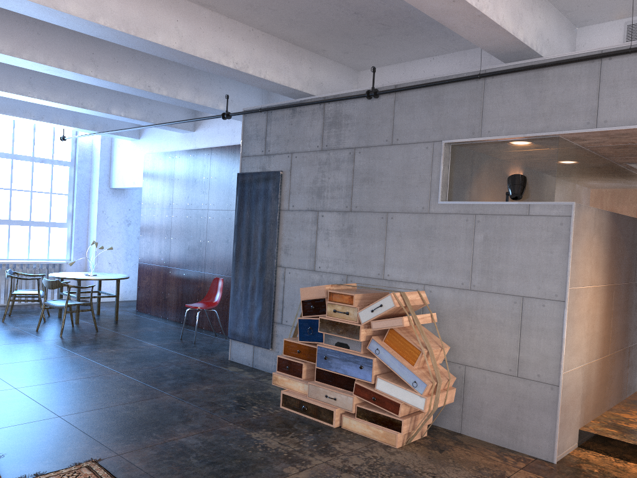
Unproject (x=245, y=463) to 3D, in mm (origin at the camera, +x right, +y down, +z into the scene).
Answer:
(-727, 1601, 4155)

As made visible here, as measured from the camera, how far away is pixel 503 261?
485 cm

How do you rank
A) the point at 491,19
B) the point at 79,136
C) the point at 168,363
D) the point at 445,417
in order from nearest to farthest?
the point at 491,19 → the point at 445,417 → the point at 168,363 → the point at 79,136

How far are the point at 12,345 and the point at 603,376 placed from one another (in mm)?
7325

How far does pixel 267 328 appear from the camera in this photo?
22.5ft

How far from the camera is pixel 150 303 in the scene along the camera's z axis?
35.2 feet

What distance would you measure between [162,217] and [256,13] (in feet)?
19.0

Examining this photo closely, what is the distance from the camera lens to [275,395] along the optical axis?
19.5 feet

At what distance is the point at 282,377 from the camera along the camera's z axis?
18.5 ft

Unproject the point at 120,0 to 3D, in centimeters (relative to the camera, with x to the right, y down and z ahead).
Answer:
(-198, -223, 491)

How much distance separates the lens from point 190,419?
5.02m

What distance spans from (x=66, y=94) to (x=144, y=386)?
4869mm

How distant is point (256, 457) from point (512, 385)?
2.24 m

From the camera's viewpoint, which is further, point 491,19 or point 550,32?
point 550,32

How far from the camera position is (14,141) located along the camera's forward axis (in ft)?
36.3

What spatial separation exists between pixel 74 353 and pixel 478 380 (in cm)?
526

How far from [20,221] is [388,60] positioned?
8541 mm

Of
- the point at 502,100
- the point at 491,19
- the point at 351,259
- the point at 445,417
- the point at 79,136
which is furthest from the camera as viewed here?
the point at 79,136

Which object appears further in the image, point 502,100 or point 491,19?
point 502,100

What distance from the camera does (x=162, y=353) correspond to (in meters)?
7.53

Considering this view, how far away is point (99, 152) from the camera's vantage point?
11.9 m

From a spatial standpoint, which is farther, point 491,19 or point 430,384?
point 430,384

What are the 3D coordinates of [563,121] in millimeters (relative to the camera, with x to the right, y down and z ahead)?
(1820, -1069, 4533)
